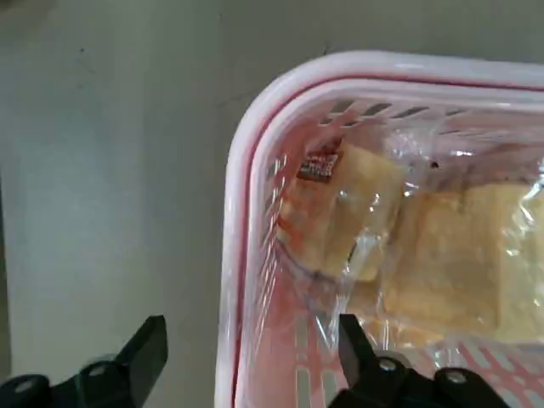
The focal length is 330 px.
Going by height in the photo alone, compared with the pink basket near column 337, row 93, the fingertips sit lower.
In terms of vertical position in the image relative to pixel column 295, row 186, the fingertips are further down.
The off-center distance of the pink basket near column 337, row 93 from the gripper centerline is 0.032 meters right.
